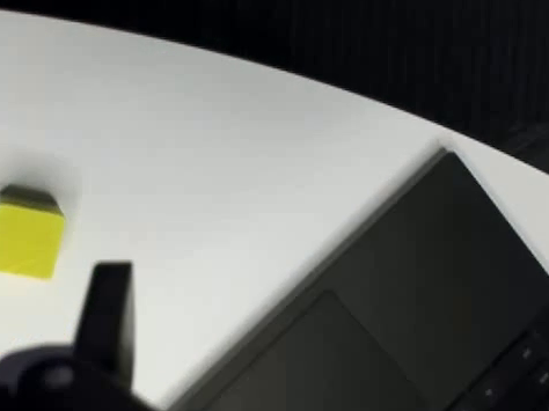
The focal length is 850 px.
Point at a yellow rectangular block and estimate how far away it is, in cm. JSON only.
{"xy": [26, 236], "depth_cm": 38.3}
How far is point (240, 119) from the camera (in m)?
0.425
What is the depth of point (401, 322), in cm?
45.8
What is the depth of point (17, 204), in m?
0.384
